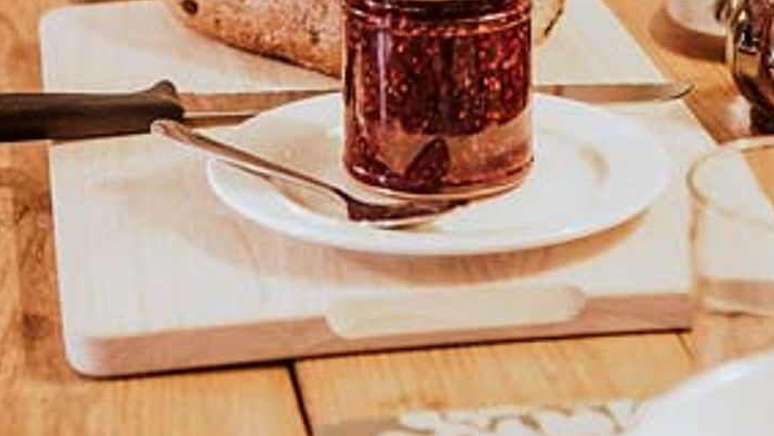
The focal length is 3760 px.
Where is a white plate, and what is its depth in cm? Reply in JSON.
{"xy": [522, 218], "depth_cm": 142.0}
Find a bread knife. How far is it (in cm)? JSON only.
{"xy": [130, 113], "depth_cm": 151.9}
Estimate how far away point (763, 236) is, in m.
1.224
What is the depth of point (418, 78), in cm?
141.3
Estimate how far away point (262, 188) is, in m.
1.440
